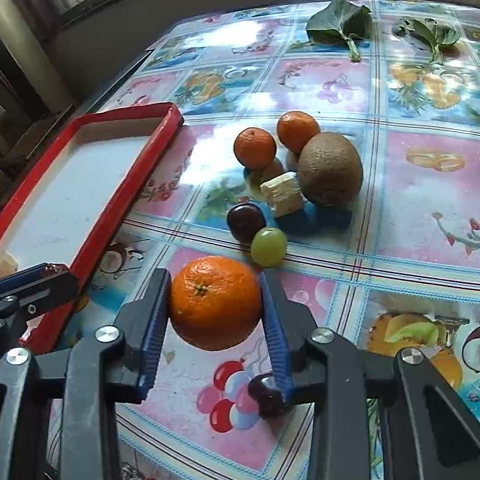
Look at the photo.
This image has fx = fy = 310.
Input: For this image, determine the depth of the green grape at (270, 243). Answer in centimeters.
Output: Its depth is about 19.0 cm.
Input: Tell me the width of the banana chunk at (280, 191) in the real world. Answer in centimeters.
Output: About 2.5 cm.
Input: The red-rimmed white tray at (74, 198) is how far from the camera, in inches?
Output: 13.1 in.
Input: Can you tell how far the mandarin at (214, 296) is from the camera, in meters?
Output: About 0.102 m.
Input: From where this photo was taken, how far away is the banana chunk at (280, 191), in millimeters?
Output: Around 208 mm.
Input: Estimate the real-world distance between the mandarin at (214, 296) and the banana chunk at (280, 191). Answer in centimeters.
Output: approx 12.3 cm
